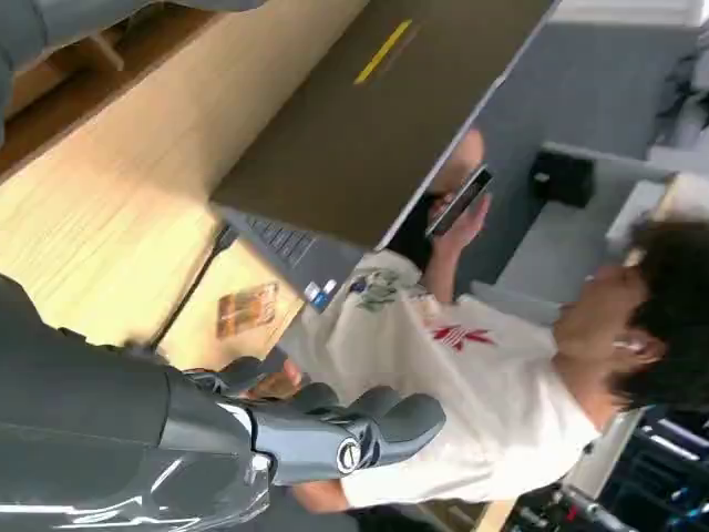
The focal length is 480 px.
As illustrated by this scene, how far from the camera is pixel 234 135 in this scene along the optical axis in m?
0.451

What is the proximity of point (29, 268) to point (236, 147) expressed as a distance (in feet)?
0.686

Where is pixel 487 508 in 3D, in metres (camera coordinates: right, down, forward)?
(0.571, 1.045, 2.093)

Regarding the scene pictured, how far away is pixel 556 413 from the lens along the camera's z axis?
701 mm

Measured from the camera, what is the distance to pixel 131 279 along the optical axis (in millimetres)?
432

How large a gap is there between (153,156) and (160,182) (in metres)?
0.024

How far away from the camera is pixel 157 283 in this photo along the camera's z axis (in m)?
0.456

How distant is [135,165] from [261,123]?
0.443ft

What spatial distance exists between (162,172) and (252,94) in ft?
0.373

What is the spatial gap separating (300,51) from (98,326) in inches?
12.91

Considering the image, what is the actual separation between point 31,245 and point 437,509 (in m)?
2.256

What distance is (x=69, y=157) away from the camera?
347 mm

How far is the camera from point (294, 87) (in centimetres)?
48.1

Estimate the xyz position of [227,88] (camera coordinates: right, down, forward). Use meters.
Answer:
(-0.115, -0.160, 0.424)

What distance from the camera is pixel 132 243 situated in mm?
417

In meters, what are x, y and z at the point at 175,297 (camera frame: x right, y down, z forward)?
(-0.183, 0.032, 0.477)

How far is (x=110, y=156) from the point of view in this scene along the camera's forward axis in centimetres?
36.9

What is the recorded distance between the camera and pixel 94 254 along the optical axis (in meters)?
0.395
